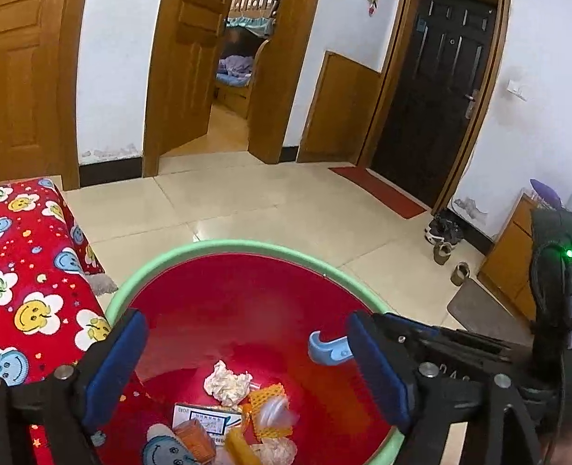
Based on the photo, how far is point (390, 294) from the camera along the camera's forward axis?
1.15m

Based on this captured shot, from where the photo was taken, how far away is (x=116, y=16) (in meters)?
0.82

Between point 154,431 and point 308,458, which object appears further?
point 308,458

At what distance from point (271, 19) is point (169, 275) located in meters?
3.36

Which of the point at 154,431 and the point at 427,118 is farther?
the point at 427,118

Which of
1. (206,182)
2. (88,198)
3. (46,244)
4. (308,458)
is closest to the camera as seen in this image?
(46,244)

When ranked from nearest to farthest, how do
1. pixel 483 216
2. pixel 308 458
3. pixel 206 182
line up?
pixel 308 458 → pixel 206 182 → pixel 483 216

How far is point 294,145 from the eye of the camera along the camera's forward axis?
6.728 feet

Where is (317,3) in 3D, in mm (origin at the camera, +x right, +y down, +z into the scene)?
(261, -1472, 1402)

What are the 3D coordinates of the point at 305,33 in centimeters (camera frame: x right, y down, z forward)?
(17.0, -126.7, 151.1)

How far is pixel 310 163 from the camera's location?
2.22m

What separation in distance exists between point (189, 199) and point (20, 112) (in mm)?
1081

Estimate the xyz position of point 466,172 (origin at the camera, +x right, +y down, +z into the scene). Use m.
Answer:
(1.374, -0.444, 1.805)

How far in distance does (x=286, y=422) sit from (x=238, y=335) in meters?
0.15

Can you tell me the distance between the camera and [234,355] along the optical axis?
1.247 feet

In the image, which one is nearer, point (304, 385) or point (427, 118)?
point (304, 385)

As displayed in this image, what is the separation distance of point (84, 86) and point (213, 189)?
0.86 m

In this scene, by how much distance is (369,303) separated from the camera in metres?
0.25

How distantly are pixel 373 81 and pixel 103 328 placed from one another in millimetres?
2518

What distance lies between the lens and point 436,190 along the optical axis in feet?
6.94

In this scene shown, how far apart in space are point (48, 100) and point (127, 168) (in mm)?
603

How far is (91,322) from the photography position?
140 millimetres

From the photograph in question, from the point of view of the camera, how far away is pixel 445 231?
1.65 meters
